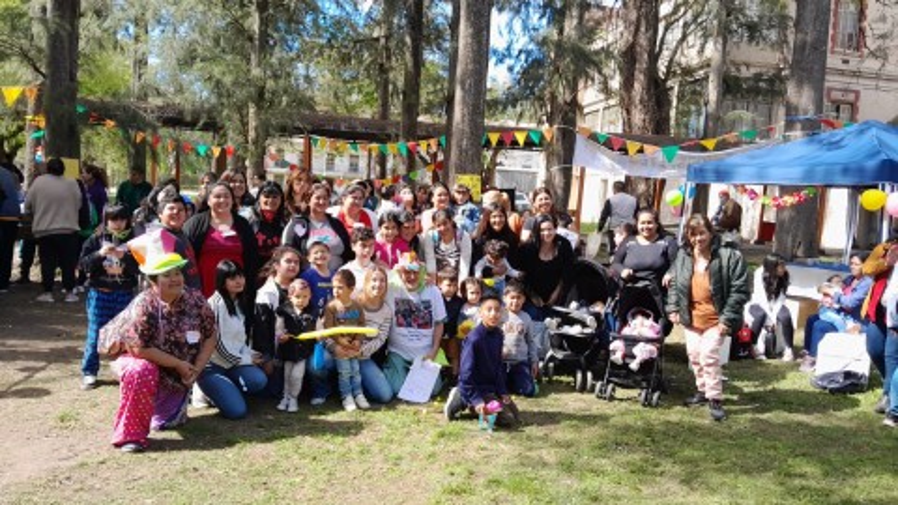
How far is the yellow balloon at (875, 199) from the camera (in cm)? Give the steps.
Opposite edges: (859, 199), (886, 199)
Physical size: about 30.4 cm
Size in pixels = 886 - 859 = 27 px
Focal length: about 800 px
Depth = focal length * physical size / size in pixels = 800 * 30.4 / 27 = 900.7 cm
